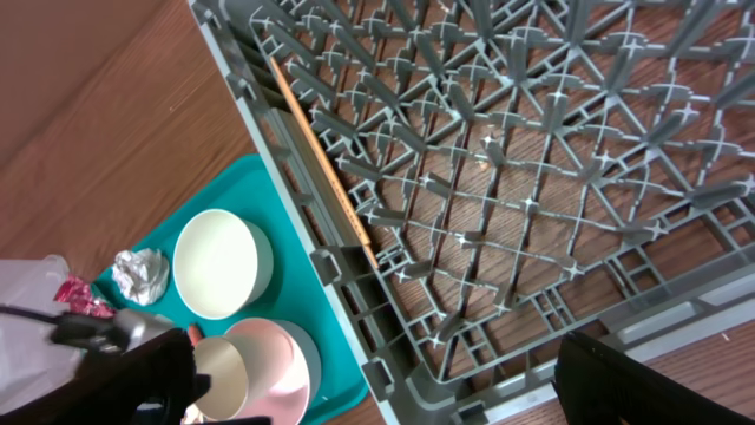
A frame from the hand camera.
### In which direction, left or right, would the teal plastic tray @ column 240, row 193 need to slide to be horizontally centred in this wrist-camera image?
right

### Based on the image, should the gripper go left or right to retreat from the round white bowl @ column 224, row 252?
right

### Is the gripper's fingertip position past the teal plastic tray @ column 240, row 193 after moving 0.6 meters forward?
yes

